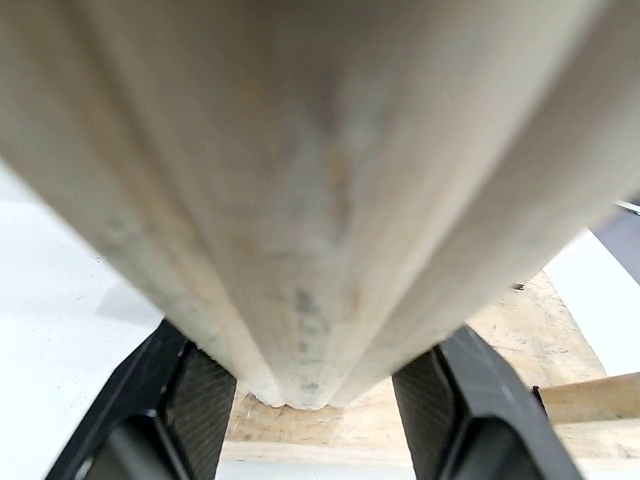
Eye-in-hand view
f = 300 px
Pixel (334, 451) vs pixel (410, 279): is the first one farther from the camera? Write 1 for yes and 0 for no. 1
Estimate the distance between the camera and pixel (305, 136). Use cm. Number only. 3.0
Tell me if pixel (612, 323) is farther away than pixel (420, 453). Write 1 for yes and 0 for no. 1
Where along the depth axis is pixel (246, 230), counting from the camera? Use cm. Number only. 3.8
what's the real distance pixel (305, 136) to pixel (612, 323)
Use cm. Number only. 33.5
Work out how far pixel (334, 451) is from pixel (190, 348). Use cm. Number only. 8.1
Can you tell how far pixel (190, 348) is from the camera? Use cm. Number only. 6.3
